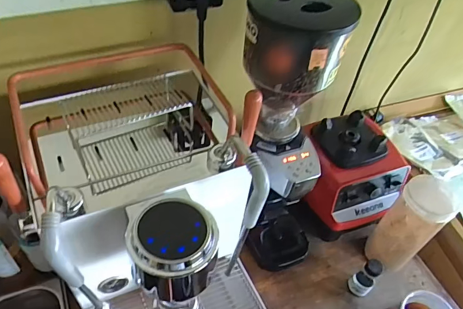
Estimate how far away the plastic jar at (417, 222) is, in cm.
71.9
